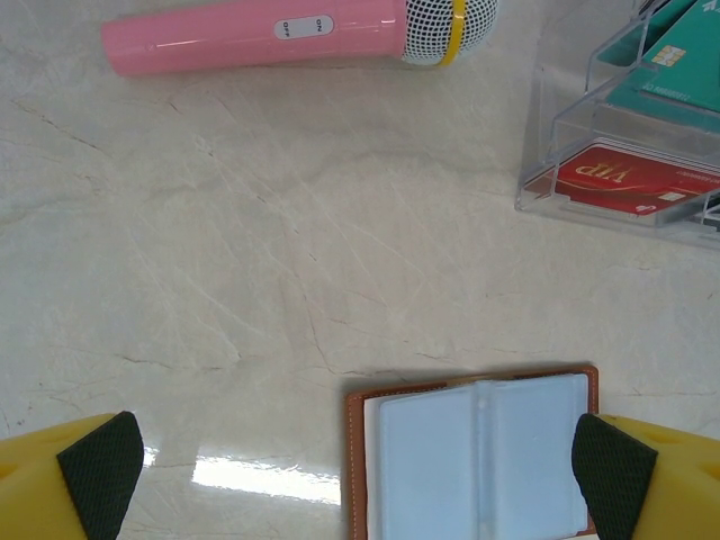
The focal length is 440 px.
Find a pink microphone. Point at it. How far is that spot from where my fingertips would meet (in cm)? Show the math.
Where the fingertips would meet: pixel (357, 438), depth: about 9.3 cm
Pink microphone: pixel (281, 34), depth: about 19.3 cm
Ahead = object depth - fingertip depth = 19.3 - 9.3 = 10.0 cm
Right of the fingertips: about -3.2 cm
Down from the fingertips: about -13.9 cm
Straight-line distance = sqrt(ahead^2 + right^2 + down^2) = sqrt(10.0^2 + (-3.2)^2 + (-13.9)^2) = 17.4 cm
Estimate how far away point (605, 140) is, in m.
0.196
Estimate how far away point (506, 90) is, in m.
0.248
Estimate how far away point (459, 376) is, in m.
0.251
